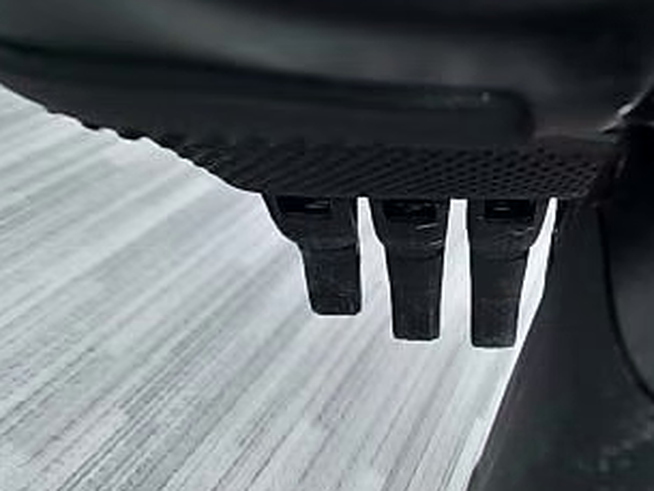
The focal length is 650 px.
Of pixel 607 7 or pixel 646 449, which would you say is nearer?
pixel 607 7

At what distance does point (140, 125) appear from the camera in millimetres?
72

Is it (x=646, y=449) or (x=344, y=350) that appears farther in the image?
(x=344, y=350)

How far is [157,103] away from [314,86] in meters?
0.015

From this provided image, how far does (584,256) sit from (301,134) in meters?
0.042

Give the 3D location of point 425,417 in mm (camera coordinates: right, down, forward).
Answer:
(147, 261, 964)

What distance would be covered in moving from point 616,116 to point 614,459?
4.8 centimetres

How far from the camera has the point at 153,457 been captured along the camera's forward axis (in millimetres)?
714

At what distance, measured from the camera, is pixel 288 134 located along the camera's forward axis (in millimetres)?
68

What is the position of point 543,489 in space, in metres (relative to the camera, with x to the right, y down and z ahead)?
(0.032, 0.036, 0.090)

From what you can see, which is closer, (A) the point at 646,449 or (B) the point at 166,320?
(A) the point at 646,449

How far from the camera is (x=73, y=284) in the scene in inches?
31.38

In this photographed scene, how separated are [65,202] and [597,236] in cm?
84.8

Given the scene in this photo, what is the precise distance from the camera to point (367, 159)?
8.2cm

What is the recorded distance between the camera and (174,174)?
3.238 ft

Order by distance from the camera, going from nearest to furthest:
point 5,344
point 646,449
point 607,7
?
point 607,7
point 646,449
point 5,344

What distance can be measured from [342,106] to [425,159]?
0.019m

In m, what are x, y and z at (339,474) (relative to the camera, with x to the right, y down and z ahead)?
(0.015, 0.291, 0.819)

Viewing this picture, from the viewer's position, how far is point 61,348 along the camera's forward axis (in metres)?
0.741

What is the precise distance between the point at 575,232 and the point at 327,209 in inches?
2.03

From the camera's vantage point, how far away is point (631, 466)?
0.080 m

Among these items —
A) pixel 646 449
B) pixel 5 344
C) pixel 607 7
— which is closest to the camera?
pixel 607 7

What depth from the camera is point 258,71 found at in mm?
66
